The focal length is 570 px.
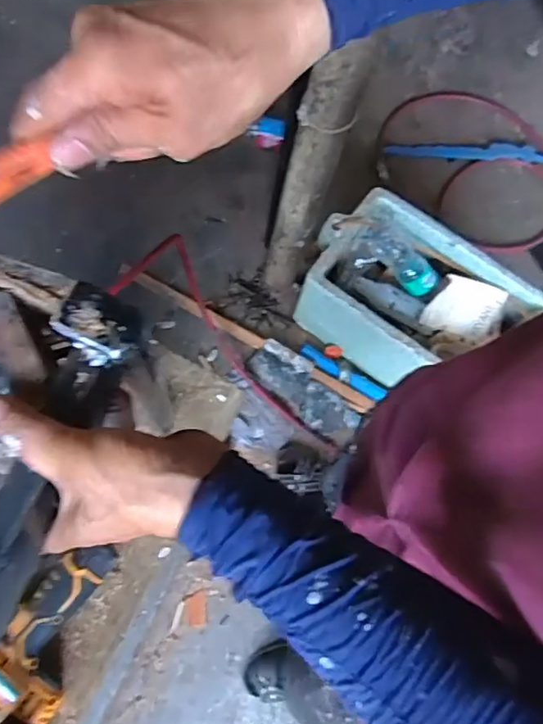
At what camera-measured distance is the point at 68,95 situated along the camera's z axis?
238 mm

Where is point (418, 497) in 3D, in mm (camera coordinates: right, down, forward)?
(99, 93, 415)

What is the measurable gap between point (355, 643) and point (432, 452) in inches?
6.83

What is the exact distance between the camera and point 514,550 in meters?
0.288

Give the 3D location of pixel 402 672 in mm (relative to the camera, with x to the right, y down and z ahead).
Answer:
(57, 138, 269)

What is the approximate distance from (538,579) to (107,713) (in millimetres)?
1116

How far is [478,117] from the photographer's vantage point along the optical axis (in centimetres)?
151.4

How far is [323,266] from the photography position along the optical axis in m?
1.072

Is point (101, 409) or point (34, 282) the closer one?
point (34, 282)

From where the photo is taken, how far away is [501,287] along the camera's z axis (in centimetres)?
111.4

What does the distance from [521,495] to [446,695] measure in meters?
0.100

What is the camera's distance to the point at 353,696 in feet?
0.904

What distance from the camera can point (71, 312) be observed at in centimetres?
32.7

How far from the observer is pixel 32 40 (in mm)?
1407

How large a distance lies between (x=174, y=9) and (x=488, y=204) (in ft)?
4.487

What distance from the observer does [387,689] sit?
0.269m

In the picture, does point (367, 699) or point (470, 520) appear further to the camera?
point (470, 520)

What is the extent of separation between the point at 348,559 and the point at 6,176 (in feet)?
0.820

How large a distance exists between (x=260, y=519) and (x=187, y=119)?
0.194m

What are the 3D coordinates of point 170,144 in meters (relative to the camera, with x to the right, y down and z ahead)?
(-0.047, -0.100, 0.253)

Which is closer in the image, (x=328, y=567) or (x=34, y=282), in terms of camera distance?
(x=328, y=567)

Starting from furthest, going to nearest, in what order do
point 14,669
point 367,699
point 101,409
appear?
point 14,669, point 101,409, point 367,699

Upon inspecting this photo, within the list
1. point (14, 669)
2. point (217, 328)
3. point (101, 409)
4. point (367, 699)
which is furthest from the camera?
point (217, 328)
